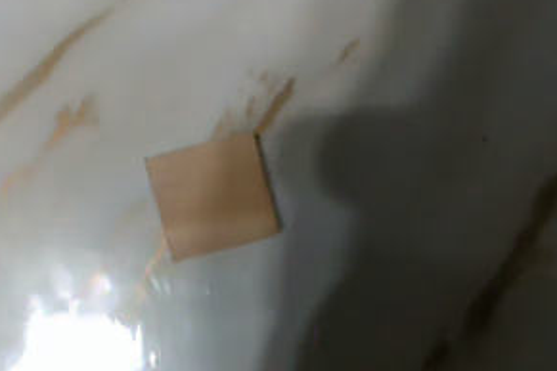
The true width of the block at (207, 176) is 1.2 in.
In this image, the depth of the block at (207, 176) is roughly 9.0 in.
